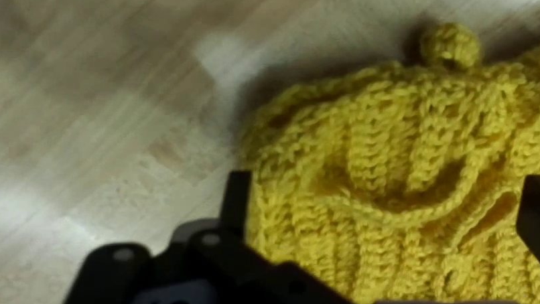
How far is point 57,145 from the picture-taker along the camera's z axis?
174 millimetres

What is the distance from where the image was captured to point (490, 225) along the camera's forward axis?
0.694 feet

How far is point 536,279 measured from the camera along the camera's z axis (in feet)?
0.821

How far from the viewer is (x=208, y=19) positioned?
16.3 centimetres

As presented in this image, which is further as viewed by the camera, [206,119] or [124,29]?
[206,119]

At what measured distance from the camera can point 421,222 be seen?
208mm

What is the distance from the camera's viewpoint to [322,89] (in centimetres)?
17.3

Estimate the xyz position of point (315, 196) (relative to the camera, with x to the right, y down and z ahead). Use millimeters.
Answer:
(17, 17, 185)

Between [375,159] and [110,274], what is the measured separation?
4.51 inches

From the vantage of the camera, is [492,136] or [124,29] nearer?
[124,29]

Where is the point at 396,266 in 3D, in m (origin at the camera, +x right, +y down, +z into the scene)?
(0.057, 0.051, 0.218)

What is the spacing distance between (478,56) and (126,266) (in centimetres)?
14.2

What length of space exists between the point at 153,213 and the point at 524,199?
0.135m

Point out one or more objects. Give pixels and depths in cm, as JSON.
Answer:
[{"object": "cloth", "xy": [372, 235], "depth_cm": 20.1}]

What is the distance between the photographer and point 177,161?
7.38 inches

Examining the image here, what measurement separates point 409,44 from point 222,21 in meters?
0.072

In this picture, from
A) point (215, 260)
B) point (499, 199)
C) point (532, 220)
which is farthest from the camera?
point (499, 199)

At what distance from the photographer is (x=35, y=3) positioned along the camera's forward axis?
0.490 feet
